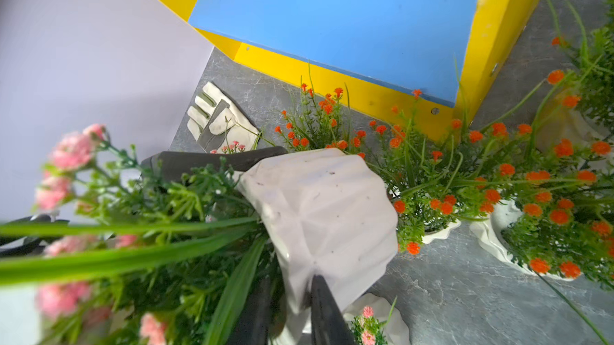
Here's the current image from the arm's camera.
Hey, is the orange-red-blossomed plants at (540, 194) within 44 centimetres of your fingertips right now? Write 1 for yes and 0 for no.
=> 1
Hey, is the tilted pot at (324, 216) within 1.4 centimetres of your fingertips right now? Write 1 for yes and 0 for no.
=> 0
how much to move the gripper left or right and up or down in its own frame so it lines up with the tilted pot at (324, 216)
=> right: 1.5 centimetres and up: 2.3 centimetres
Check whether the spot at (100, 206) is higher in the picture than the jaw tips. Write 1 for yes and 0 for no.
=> 1
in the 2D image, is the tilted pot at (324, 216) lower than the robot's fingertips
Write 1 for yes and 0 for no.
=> 0
